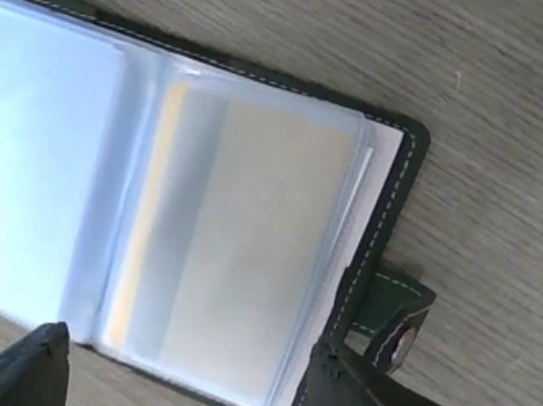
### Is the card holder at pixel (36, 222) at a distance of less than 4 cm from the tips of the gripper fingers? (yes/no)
No.

